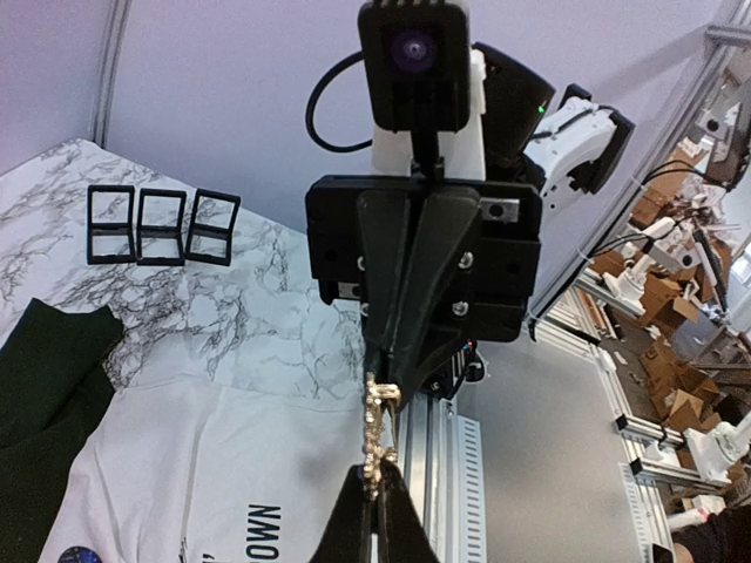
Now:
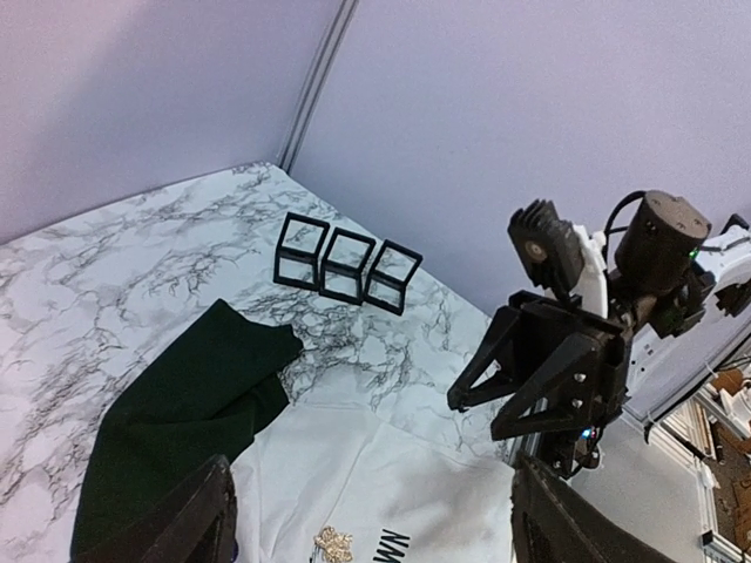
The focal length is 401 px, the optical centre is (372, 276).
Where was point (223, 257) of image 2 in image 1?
[35, 252]
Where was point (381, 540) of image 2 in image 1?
[250, 517]
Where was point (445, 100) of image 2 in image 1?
[245, 29]
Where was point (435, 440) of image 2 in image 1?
[288, 392]
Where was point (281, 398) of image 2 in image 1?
[107, 389]
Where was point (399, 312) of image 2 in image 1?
[227, 262]
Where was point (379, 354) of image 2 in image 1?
[210, 313]
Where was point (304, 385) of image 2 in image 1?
[132, 367]
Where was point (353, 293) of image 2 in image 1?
[175, 254]
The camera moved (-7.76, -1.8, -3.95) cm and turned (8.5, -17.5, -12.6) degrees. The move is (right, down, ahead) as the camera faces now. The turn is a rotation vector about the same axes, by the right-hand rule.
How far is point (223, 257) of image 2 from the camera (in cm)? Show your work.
In image 1: (35, 252)
Lens distortion: too large to triangulate
Depth ≈ 56.5 cm
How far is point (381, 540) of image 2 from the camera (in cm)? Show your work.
In image 1: (250, 517)
Lens distortion: too large to triangulate
Depth ≈ 34.1 cm
